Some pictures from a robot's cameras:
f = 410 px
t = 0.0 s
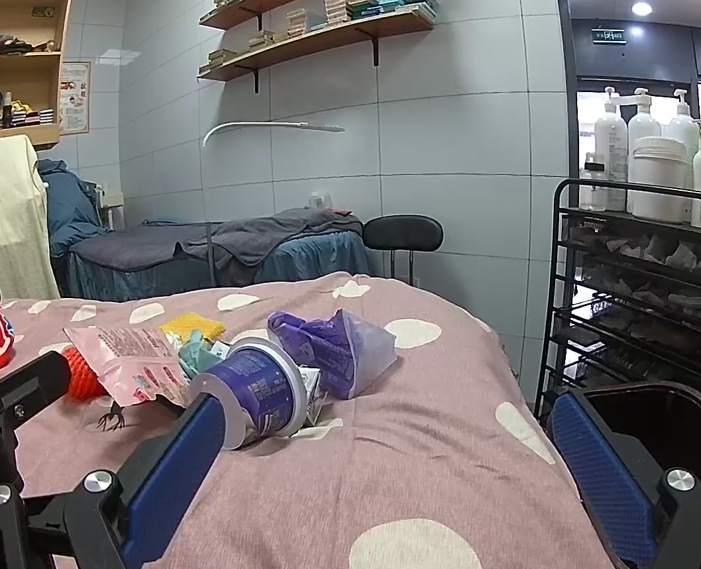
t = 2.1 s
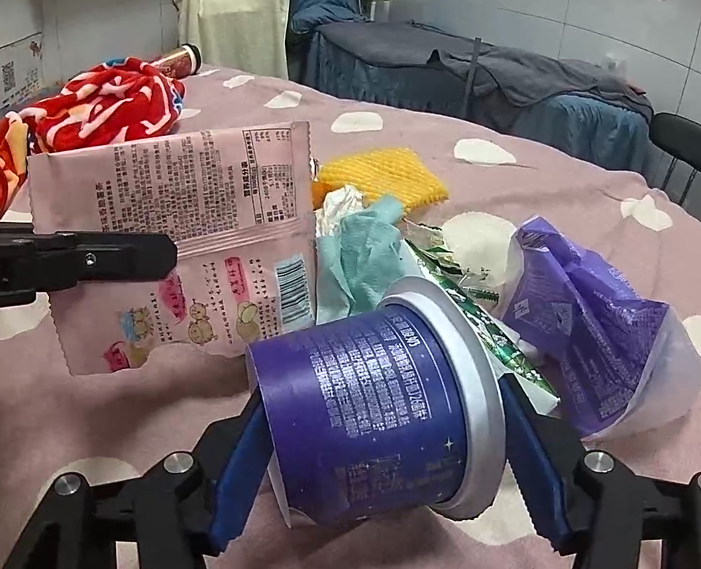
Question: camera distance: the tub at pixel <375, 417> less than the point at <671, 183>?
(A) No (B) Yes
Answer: B

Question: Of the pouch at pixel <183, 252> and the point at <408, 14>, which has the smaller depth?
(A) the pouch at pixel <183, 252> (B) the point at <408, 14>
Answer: A

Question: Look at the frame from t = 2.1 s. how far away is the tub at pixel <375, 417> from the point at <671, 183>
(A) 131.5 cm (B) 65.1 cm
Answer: A

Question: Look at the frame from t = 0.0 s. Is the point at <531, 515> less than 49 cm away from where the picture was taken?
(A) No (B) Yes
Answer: B

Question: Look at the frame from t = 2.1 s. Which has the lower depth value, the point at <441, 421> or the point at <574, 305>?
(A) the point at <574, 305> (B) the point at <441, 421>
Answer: B

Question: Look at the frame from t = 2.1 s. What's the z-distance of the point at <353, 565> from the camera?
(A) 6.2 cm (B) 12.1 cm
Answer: B

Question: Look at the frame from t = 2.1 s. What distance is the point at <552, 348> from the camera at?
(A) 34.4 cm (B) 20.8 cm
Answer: B

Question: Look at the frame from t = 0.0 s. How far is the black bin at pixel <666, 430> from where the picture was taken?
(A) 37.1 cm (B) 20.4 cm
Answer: A

